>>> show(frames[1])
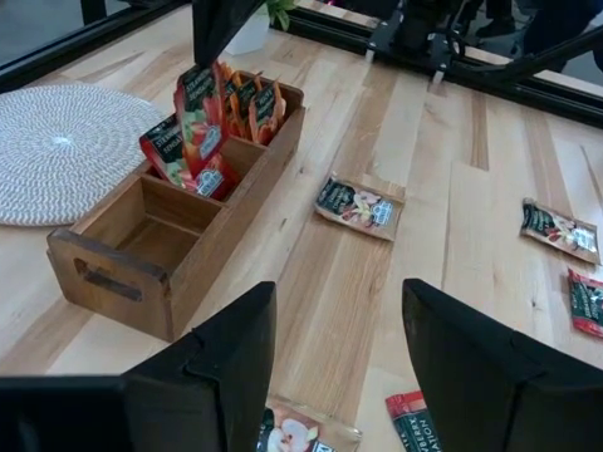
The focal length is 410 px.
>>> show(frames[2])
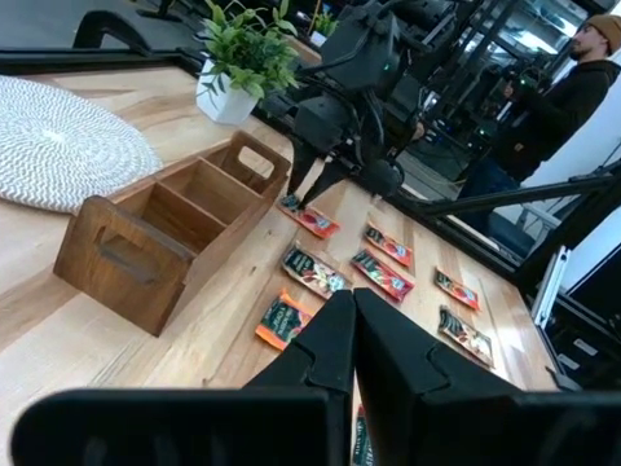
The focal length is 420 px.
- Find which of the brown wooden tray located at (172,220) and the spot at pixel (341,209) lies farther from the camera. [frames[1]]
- My answer is the spot at pixel (341,209).
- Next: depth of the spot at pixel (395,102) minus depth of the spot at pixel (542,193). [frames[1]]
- Depth difference is 9.8 cm.
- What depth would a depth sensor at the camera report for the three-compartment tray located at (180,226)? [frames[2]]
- Roughly 32.6 cm from the viewpoint.
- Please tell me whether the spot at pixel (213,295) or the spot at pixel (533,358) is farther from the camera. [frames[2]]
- the spot at pixel (533,358)
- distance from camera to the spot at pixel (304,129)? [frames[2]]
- Approximately 44.7 cm.
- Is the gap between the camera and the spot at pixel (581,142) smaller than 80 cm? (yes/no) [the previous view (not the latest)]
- yes
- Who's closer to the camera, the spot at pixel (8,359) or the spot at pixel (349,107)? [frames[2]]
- The spot at pixel (8,359).
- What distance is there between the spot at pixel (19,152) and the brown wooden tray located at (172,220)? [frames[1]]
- About 15.3 cm apart.
